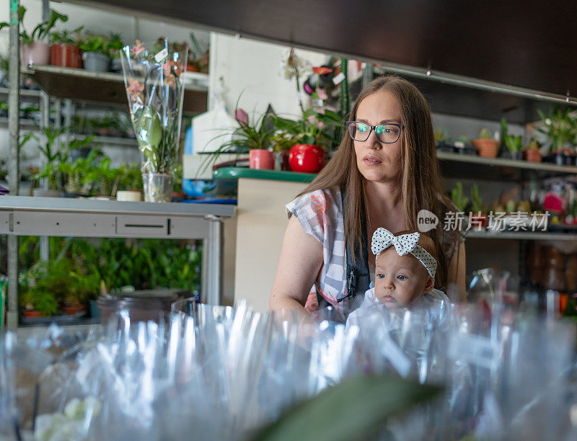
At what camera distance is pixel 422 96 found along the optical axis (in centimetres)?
117

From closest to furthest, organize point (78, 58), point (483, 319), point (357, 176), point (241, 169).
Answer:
point (483, 319)
point (357, 176)
point (241, 169)
point (78, 58)

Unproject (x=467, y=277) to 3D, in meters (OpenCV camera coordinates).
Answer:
(0.51, 0.16, 1.35)

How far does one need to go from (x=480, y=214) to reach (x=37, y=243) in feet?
9.82

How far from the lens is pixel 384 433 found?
0.23 meters

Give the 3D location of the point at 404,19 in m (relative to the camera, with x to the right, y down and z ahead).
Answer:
(0.14, -0.23, 0.55)

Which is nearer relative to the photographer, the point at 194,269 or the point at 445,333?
the point at 445,333

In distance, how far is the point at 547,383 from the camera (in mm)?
258

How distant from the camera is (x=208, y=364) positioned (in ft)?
1.08

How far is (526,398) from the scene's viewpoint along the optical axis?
0.85ft

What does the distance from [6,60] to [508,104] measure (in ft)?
11.5

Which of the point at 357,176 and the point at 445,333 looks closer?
the point at 445,333

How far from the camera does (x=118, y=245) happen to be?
3.24 m

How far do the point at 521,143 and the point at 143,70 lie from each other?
2.37 m

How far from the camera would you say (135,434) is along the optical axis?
222 millimetres

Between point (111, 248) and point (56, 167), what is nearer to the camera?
point (56, 167)

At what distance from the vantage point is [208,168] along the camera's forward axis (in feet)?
6.24

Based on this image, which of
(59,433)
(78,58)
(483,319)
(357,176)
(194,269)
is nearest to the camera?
(59,433)

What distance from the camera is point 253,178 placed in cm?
172

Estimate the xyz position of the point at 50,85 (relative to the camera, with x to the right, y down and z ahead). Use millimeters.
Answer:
(-1430, -814, 2861)

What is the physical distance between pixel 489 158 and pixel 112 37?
3.21m

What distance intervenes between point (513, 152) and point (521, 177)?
0.48 metres

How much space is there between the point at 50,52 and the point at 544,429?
9.44 ft
